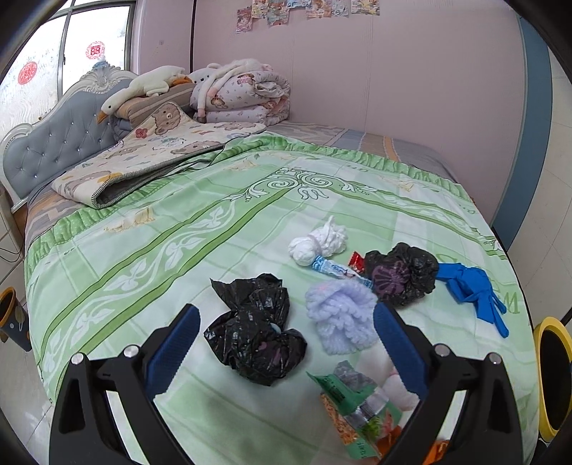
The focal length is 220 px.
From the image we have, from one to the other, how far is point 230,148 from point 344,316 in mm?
728

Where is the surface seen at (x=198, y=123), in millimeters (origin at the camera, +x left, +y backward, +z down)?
(557, -1167, -763)

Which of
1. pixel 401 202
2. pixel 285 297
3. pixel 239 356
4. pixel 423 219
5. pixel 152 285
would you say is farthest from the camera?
pixel 401 202

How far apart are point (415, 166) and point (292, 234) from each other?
27.70 inches

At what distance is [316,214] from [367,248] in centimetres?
11.6

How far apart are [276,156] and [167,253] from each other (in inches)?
20.54

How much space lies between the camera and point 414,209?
1.375ft

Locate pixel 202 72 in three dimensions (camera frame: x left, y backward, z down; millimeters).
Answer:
(715, -1349, -1467)

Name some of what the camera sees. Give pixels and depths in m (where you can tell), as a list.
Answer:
- grey headboard (54,143)
- crumpled black bag (256,331): 0.150 m
- green wrapper (352,404): 0.101 m
- blue glove (472,290): 0.201 m
- green bedspread (179,229): 0.332 m
- lilac fluffy wad (341,315): 0.164 m

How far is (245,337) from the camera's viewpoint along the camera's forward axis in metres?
0.145

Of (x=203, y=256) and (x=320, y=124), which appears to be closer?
(x=203, y=256)

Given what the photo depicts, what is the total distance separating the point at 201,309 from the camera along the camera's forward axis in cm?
21.4

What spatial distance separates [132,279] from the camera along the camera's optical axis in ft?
0.773

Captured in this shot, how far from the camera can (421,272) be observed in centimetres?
20.0

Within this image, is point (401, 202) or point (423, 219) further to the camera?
point (401, 202)

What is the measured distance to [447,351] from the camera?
61mm

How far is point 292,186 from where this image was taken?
0.476m

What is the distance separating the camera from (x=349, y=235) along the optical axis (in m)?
0.331
